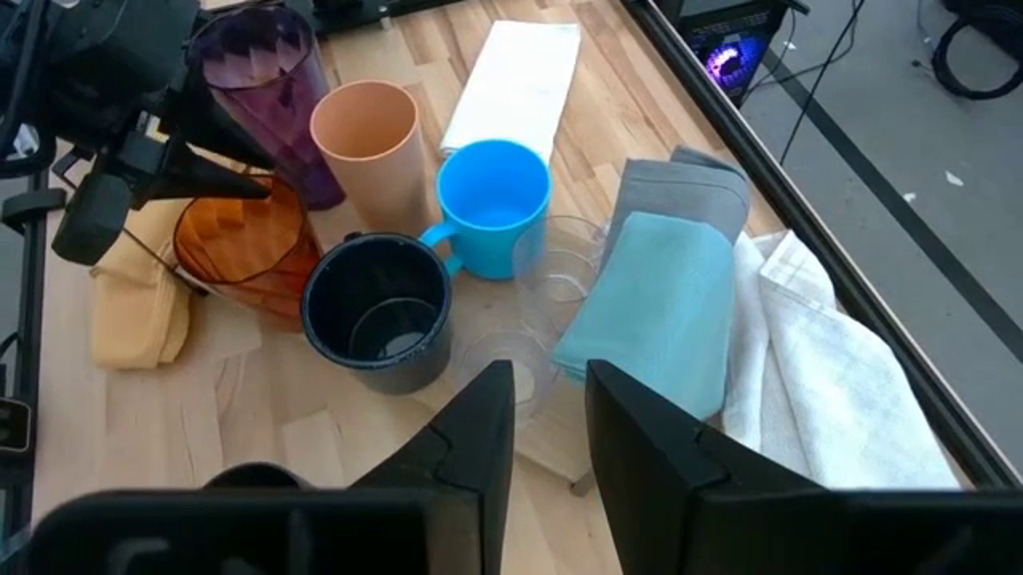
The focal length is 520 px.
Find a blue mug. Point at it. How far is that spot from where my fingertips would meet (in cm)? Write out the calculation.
Where the fingertips would meet: pixel (559, 380), depth: about 10.9 cm
Blue mug: pixel (496, 174), depth: about 43.9 cm
Forward = object depth - fingertip depth = 43.9 - 10.9 = 33.0 cm
Right of the fingertips: about -2.1 cm
Down from the fingertips: about -11.7 cm
Total distance = sqrt(forward^2 + right^2 + down^2) = sqrt(33.0^2 + (-2.1)^2 + (-11.7)^2) = 35.1 cm
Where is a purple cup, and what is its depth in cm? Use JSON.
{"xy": [253, 50], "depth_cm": 38.7}
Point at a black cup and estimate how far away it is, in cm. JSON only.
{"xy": [378, 288], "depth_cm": 43.0}
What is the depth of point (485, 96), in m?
0.613
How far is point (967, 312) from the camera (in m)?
1.467
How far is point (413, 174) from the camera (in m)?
0.395
